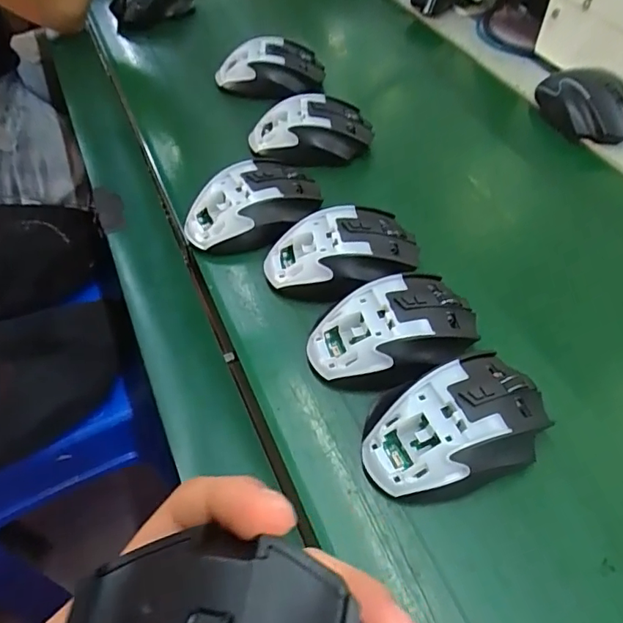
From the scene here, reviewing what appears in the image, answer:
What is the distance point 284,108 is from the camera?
49.7cm

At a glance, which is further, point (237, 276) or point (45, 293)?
point (45, 293)

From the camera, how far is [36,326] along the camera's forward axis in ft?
1.876

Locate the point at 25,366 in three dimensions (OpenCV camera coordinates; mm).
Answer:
(-284, 55, 527)

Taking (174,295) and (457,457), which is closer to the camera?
(457,457)

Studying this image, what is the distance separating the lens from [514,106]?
630 mm

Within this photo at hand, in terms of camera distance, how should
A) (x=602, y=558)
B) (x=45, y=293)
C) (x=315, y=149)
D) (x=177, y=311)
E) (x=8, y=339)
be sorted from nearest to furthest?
(x=602, y=558), (x=177, y=311), (x=315, y=149), (x=8, y=339), (x=45, y=293)

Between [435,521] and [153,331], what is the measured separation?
8.70 inches

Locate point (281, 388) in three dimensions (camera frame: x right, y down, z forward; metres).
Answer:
(-0.019, 0.051, 0.344)

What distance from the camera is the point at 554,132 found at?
1.809 feet

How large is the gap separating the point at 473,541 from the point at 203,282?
26.1 centimetres

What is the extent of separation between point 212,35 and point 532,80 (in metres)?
0.437

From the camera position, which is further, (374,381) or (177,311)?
(177,311)

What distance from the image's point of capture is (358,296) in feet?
1.132

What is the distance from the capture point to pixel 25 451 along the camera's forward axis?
0.511 metres

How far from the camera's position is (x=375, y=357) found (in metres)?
0.326

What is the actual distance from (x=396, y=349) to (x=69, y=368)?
37.0cm

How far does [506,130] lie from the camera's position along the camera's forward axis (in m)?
0.661

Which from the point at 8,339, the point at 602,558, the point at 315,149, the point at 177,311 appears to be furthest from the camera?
the point at 8,339

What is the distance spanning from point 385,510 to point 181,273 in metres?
0.232

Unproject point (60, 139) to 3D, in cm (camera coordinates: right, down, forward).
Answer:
(-36.9, -25.4, 77.5)

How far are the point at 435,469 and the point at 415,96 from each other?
1.946 feet

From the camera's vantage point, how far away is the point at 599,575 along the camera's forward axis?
269mm
